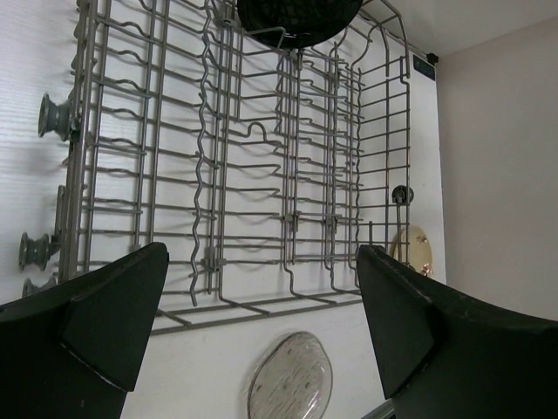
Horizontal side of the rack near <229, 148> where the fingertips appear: right
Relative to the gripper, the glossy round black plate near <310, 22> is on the right.
